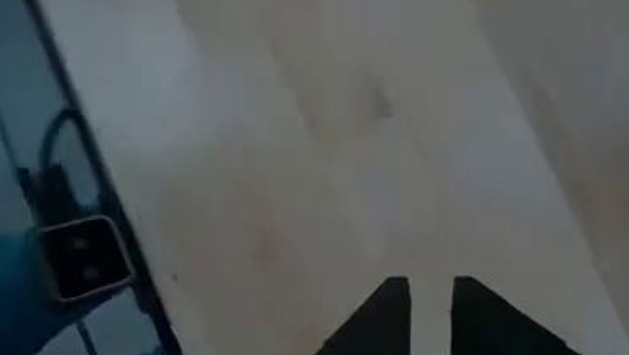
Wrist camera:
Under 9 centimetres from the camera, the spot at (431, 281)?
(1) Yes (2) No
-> (2) No
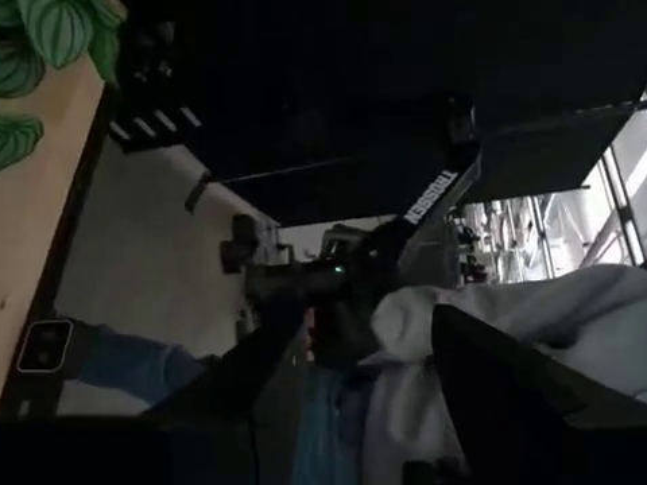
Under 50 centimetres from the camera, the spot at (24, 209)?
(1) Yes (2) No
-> (1) Yes
